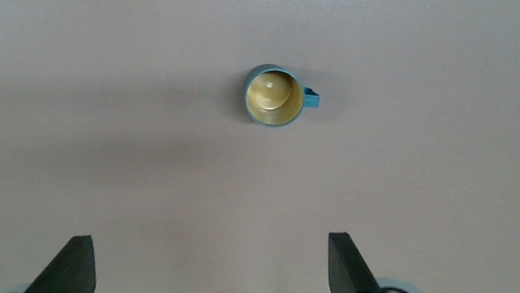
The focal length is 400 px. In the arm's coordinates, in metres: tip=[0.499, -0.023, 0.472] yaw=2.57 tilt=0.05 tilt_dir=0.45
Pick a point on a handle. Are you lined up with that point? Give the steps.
Handle: pixel (311, 99)
Spot straight below the gripper: (236, 84)
Gap right in the picture ~ 0.108 m
Gap up in the picture ~ -0.013 m
Picture right, in the arm's axes = (cos(yaw), sin(yaw)) = (cos(2.57), sin(2.57)) = (-0.841, 0.541)
Picture up, in the arm's axes = (-sin(yaw), cos(yaw)) = (-0.541, -0.841)
Move = gap right * picture right + gap up * picture up = 0.108 * (-0.841, 0.541) + (-0.013) * (-0.541, -0.841) = (-0.084, 0.069) m
Goal = tip + move = (0.499, -0.023) + (-0.084, 0.069) = (0.415, 0.046) m
Distance to move = sqrt((-0.084)**2 + 0.069**2) = 0.109 m
Lined up (within 0.02 m)? 0.109 >= 0.02, so no
